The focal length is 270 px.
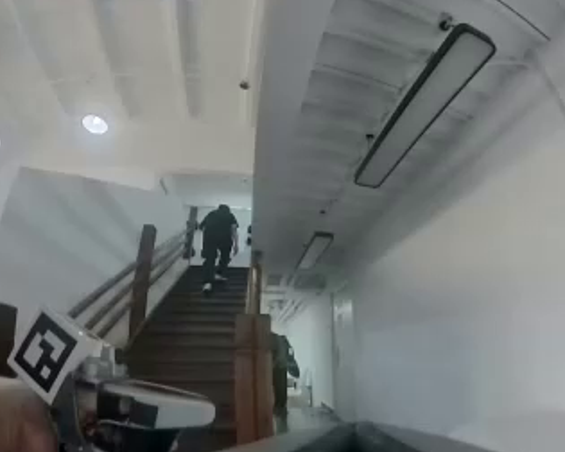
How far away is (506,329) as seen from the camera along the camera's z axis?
104.4 cm

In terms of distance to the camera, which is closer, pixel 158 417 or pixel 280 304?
pixel 158 417

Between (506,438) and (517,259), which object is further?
(517,259)

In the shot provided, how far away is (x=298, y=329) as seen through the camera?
528.9 cm

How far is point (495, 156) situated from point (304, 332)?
4807 mm

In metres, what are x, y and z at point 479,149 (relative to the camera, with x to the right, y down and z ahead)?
(1.238, -0.566, 1.492)

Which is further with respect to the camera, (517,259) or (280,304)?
(280,304)

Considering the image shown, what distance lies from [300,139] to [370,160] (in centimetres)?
64.5

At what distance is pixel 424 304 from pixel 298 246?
89.50 inches

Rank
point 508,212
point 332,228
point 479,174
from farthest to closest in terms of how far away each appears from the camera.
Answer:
point 332,228
point 479,174
point 508,212

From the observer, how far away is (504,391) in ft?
3.060

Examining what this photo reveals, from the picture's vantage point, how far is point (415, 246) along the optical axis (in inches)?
83.21

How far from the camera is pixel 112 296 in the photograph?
260.1cm

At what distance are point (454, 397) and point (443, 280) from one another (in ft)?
2.742

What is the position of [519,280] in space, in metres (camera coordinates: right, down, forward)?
(1.205, 0.228, 1.038)

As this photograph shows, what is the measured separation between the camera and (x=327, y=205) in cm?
290.9

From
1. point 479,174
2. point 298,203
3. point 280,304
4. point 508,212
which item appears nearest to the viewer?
point 508,212

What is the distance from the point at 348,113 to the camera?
182.0 cm

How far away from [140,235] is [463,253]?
3579mm

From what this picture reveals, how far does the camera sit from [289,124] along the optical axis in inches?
65.65

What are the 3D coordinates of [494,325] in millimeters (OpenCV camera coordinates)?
(1170, 518, 1138)

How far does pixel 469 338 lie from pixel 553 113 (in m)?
1.391

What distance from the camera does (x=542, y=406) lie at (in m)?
0.692
